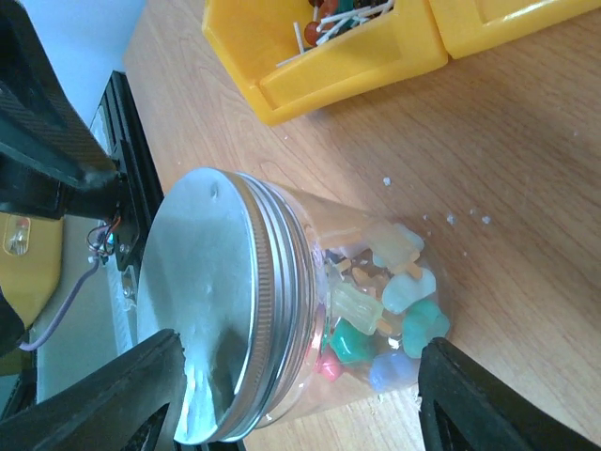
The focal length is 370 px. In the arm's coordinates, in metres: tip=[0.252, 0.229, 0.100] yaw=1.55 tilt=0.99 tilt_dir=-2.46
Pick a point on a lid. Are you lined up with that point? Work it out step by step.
Lid: pixel (216, 301)
Where the gripper would land if lowered straight down: (305, 355)
Gap right in the picture ~ -0.017 m
Gap up in the picture ~ 0.014 m
Picture right, in the arm's axes = (cos(yaw), sin(yaw)) = (cos(1.55), sin(1.55)) = (0.021, 1.000)
Picture up, in the arm's axes = (-sin(yaw), cos(yaw)) = (-1.000, 0.021)
Move = gap right * picture right + gap up * picture up = -0.017 * (0.021, 1.000) + 0.014 * (-1.000, 0.021) = (-0.014, -0.017) m
Goal = tip + move = (0.252, 0.229) + (-0.014, -0.017) = (0.238, 0.212) m
Length of the move = sqrt((-0.014)**2 + (-0.017)**2) = 0.022 m
Lined up (within 0.02 m)? 0.022 >= 0.02, so no
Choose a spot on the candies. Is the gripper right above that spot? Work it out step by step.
Candies: pixel (394, 301)
Where the gripper would land if lowered straight down: (305, 355)
Gap right in the picture ~ 0.002 m
Gap up in the picture ~ 0.015 m
Picture right, in the arm's axes = (cos(yaw), sin(yaw)) = (cos(1.55), sin(1.55)) = (0.021, 1.000)
Picture up, in the arm's axes = (-sin(yaw), cos(yaw)) = (-1.000, 0.021)
Move = gap right * picture right + gap up * picture up = 0.002 * (0.021, 1.000) + 0.015 * (-1.000, 0.021) = (-0.015, 0.002) m
Goal = tip + move = (0.252, 0.229) + (-0.015, 0.002) = (0.237, 0.231) m
Length of the move = sqrt((-0.015)**2 + 0.002**2) = 0.015 m
Lined up (within 0.02 m)? 0.015 < 0.02, so yes
